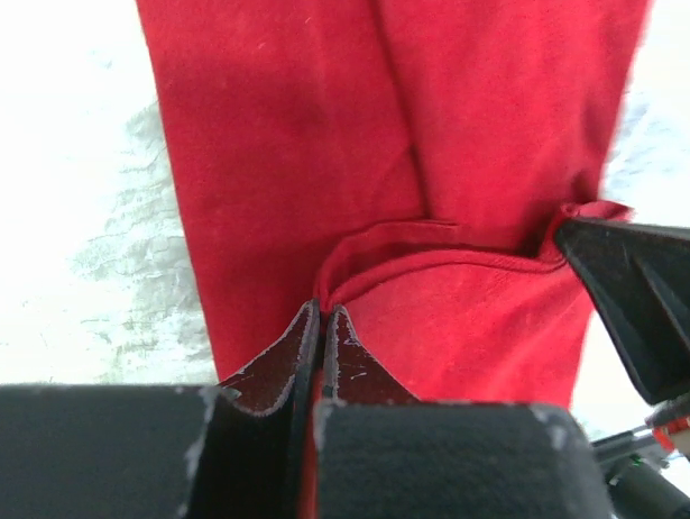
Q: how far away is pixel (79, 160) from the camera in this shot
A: 0.150 metres
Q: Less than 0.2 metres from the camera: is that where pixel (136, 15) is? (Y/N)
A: Y
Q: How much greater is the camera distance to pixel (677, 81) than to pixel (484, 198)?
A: 0.061 metres
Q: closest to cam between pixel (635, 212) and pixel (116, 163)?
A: pixel (116, 163)
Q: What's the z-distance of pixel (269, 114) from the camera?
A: 0.165 metres
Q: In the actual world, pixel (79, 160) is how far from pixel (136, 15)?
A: 0.052 metres
